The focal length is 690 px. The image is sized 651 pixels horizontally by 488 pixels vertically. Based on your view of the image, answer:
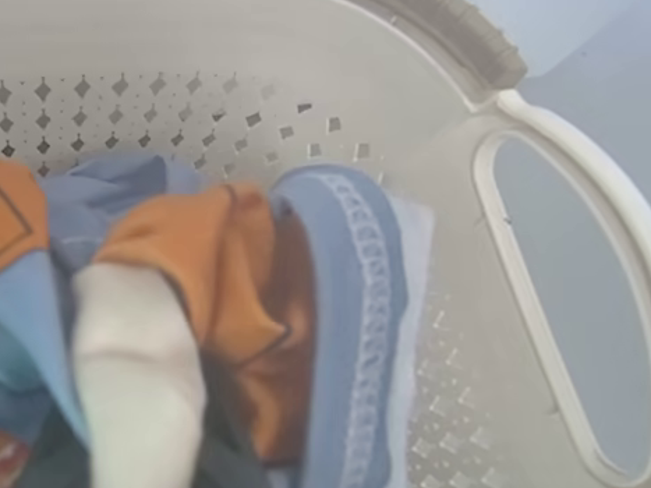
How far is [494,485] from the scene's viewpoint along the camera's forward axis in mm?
193

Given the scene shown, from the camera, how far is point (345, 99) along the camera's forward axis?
19.5 centimetres

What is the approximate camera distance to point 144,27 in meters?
0.174

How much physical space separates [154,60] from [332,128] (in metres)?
0.054

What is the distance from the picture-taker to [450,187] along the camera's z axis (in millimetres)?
190

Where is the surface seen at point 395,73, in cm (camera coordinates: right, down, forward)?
(1.7, -4.3, 18.4)

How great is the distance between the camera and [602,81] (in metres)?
0.396

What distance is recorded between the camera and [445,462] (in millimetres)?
207

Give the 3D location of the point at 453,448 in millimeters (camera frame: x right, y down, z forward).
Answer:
(33, 56, 205)

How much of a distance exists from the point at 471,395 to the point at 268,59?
0.342 feet

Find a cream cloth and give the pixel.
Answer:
(134, 368)

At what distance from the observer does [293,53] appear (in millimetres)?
189

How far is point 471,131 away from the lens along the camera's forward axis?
0.180 metres
